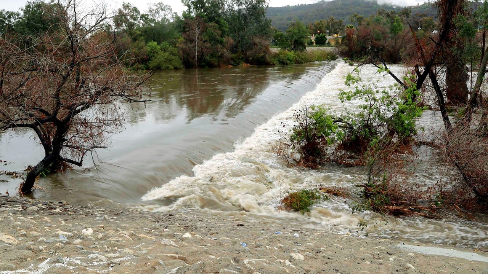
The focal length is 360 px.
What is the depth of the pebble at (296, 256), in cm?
486.7
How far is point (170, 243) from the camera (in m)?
5.094
